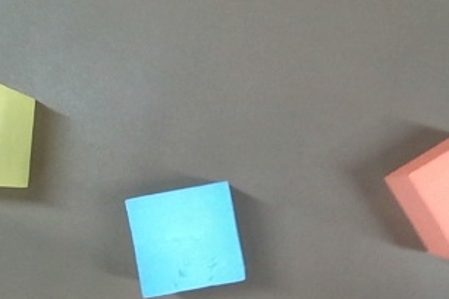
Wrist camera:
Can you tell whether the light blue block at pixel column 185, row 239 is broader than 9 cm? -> No
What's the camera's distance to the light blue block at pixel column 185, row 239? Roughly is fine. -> 13 in
